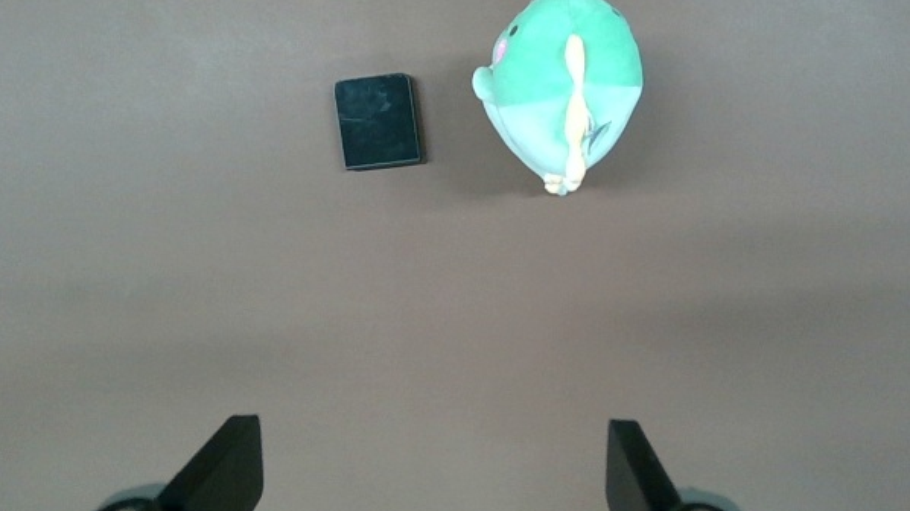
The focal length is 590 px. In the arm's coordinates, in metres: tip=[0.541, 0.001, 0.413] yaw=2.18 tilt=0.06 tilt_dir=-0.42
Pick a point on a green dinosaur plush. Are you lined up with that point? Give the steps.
Green dinosaur plush: at (560, 84)
Going straight down, the gripper lands at: (485, 218)
Offset right in the image ≈ 0.054 m
Offset up in the image ≈ 0.112 m
Image right, in the arm's axes = (cos(yaw), sin(yaw)) = (cos(2.18), sin(2.18)) = (-0.572, 0.820)
Image up, in the arm's axes = (-sin(yaw), cos(yaw)) = (-0.820, -0.572)
Move = offset right × image right + offset up × image up = 0.054 × (-0.572, 0.820) + 0.112 × (-0.820, -0.572) = (-0.123, -0.020) m
Target = tip + move = (0.541, 0.001) + (-0.123, -0.020) = (0.418, -0.019) m
Distance to move = √((-0.123)² + (-0.020)²) = 0.125 m
Lined up (within 0.02 m)? 0.125 ≥ 0.02, so no
